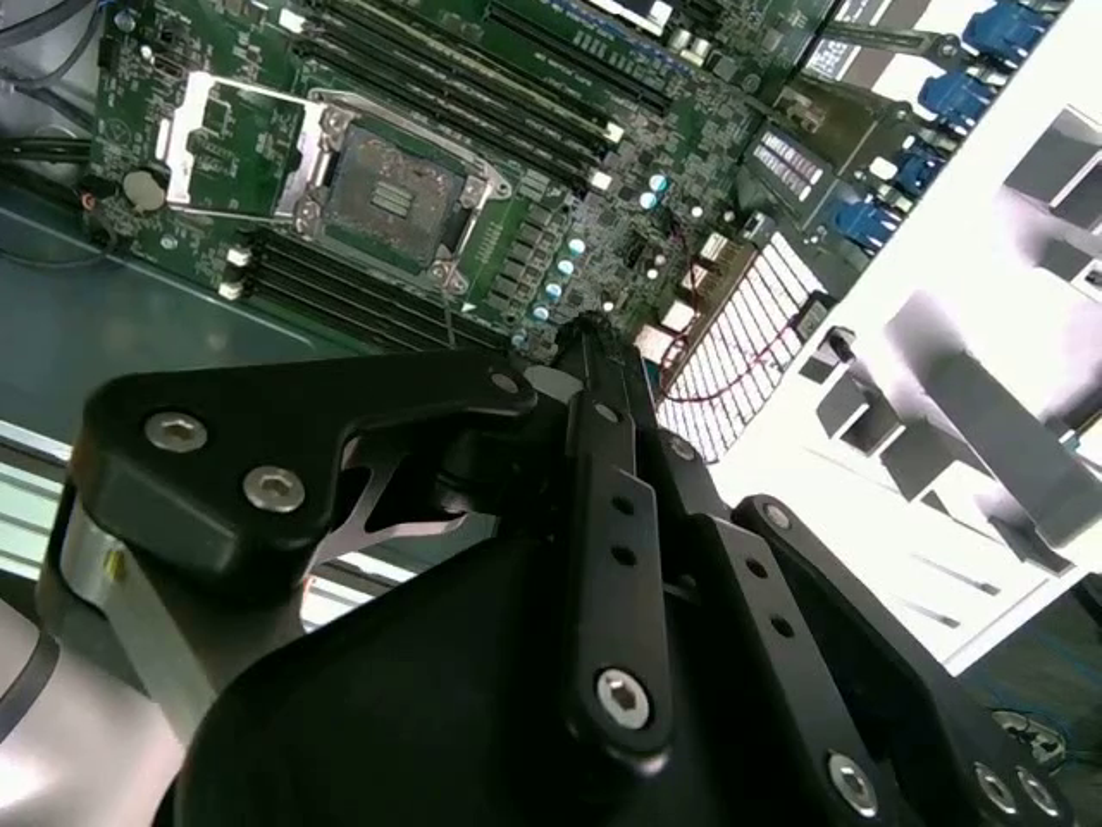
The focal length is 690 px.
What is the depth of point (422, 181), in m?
0.332
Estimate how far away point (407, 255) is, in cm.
35.1
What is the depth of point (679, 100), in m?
0.311
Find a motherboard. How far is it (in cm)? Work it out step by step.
Pixel: (388, 173)
Opposite edges: (95, 180), (734, 180)
Size in the image = 734 - 95 = 639 px
Real size ≈ 31.6 cm
Distance = focal length · real size / size in the image = 690 · 31.6 / 639 = 34.1 cm
